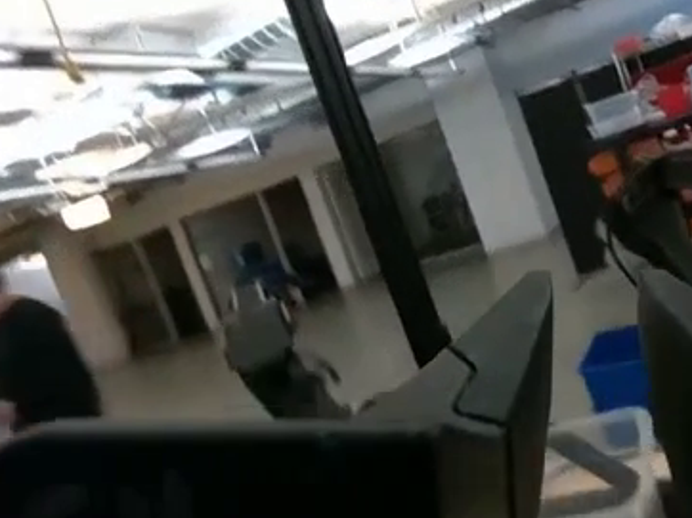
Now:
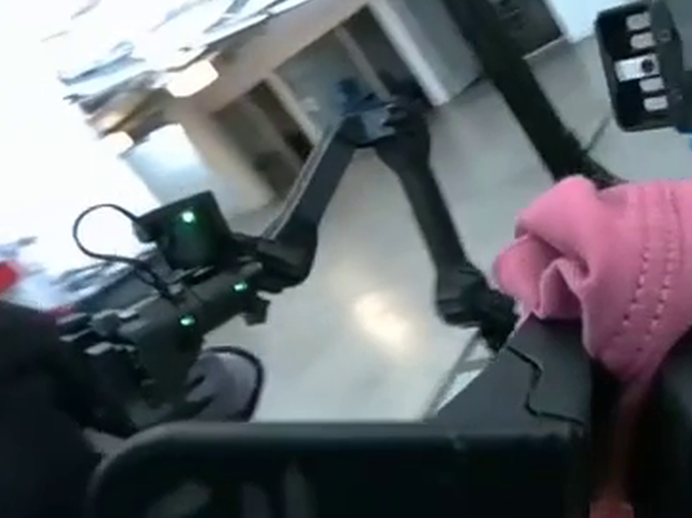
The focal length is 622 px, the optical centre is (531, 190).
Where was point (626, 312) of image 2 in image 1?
moved
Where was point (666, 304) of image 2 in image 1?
moved
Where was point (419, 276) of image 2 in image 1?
hidden
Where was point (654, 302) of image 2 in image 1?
moved
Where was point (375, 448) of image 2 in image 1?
on the gripper
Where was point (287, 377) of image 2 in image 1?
out of view
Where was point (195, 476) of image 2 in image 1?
on the gripper
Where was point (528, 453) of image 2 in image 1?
on the gripper
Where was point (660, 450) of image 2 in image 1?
on the gripper
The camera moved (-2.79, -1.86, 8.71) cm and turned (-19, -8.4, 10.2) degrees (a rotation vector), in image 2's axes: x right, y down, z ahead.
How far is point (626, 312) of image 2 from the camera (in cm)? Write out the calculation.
Same point in image 1: it moved, so can't triangulate
Estimated depth ≈ 7.9 cm
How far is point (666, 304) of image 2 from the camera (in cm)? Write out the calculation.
Same point in image 1: it moved, so can't triangulate
Estimated depth ≈ 7.9 cm
